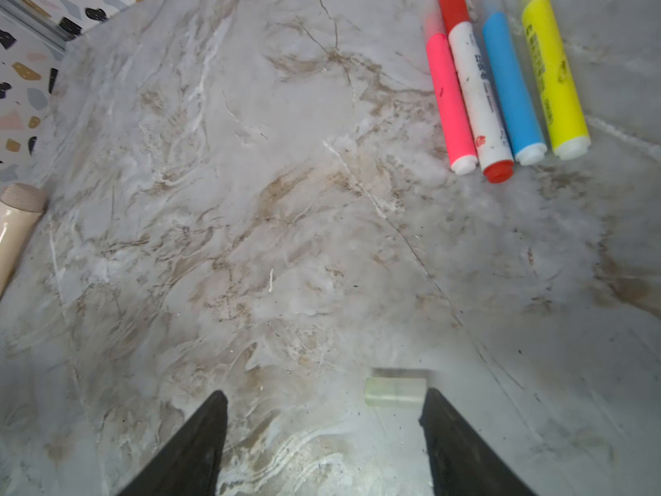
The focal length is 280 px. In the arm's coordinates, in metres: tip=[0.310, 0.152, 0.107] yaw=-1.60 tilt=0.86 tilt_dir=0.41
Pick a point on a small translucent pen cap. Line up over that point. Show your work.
Small translucent pen cap: at (396, 391)
Spot straight below the gripper: (389, 375)
Error right in the image ≈ 0.004 m
Error up in the image ≈ -0.008 m
Image right, in the arm's axes = (cos(yaw), sin(yaw)) = (cos(-1.60), sin(-1.60)) = (-0.029, -1.000)
Image up, in the arm's axes = (-sin(yaw), cos(yaw)) = (1.000, -0.029)
Move = error right × image right + error up × image up = 0.004 × (-0.029, -1.000) + (-0.008) × (1.000, -0.029) = (-0.008, -0.004) m
Goal = tip + move = (0.310, 0.152) + (-0.008, -0.004) = (0.302, 0.148) m
Length of the move = √((-0.008)² + (-0.004)²) = 0.009 m
Lined up before moving (within 0.02 m)? 0.009 < 0.02, so yes
